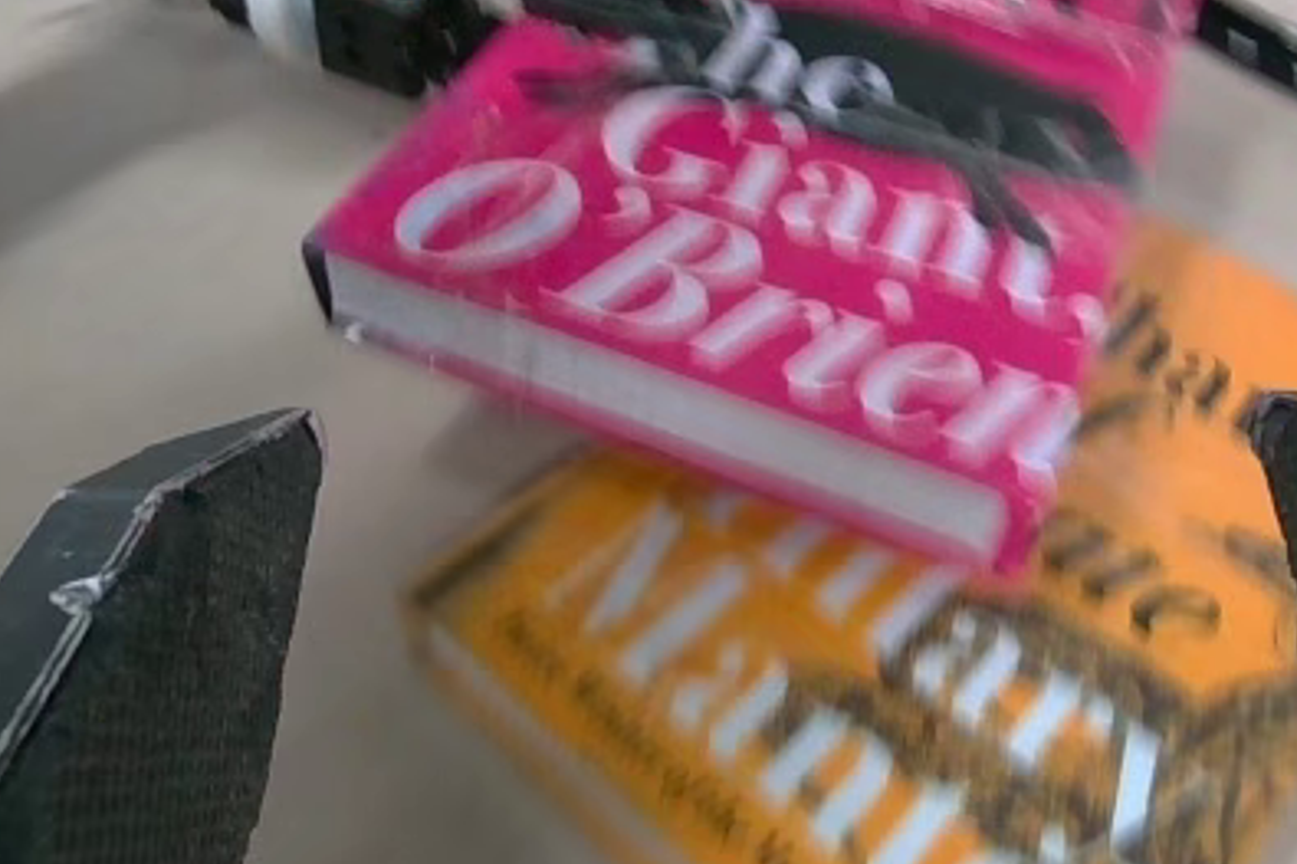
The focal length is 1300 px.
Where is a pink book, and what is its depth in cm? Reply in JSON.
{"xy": [789, 244], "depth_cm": 25.2}
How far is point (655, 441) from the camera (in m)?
0.24
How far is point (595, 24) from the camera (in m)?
0.29
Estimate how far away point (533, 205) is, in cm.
25.5
